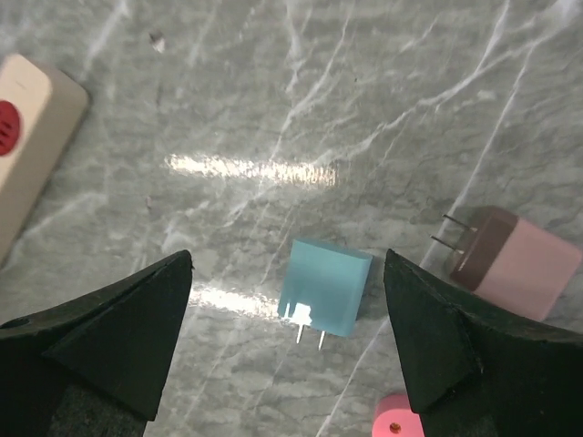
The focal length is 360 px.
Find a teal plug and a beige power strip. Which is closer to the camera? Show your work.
Teal plug: pixel (324, 281), depth ≈ 18.2 cm
Beige power strip: pixel (43, 105), depth ≈ 22.2 cm
Compare the depths: 18.2 < 22.2
Answer: teal plug
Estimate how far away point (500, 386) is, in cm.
6.2
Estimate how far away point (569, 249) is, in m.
0.157
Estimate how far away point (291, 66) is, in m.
0.212
